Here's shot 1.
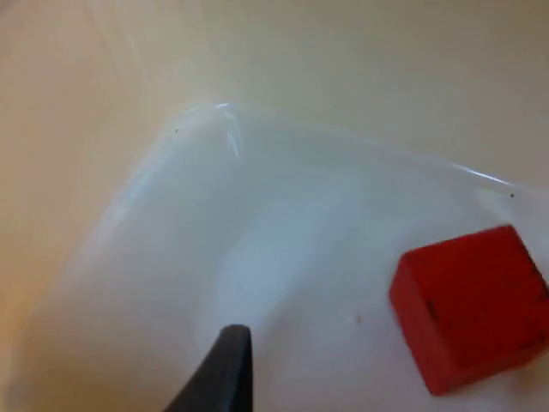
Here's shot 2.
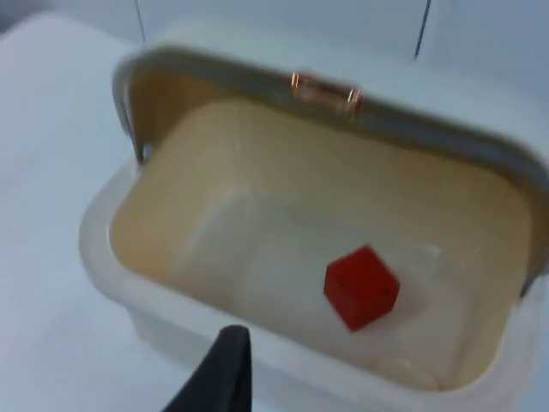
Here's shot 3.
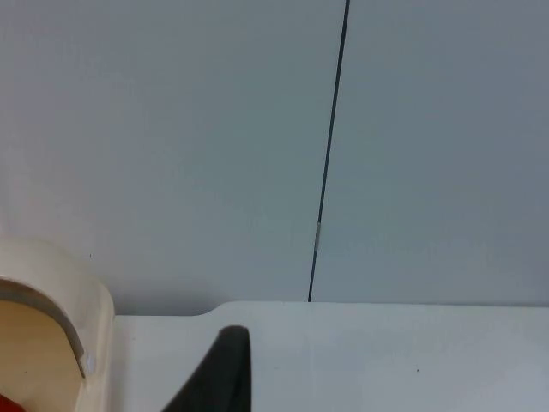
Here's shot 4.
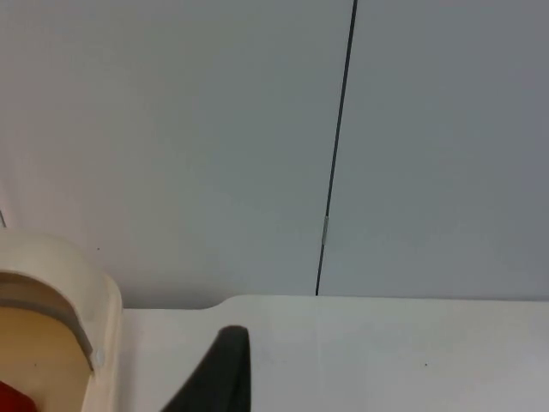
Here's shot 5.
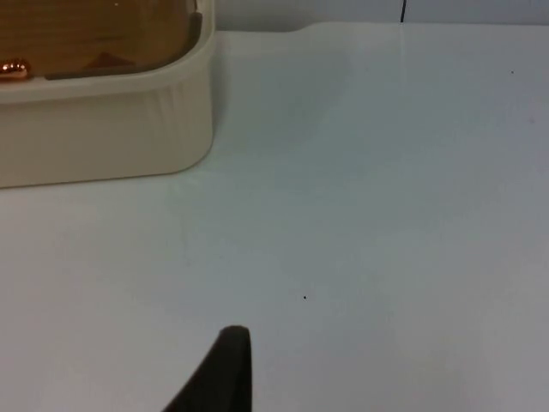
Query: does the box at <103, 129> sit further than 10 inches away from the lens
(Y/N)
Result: Y
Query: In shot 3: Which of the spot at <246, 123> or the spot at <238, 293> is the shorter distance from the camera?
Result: The spot at <246, 123>
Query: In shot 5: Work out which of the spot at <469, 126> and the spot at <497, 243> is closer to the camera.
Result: The spot at <497, 243>
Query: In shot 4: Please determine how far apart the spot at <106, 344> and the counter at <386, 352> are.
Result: 14.1 inches
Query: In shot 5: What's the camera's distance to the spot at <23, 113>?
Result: 17.8 inches
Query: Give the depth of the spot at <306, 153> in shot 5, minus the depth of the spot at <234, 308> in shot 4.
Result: -6.2 inches
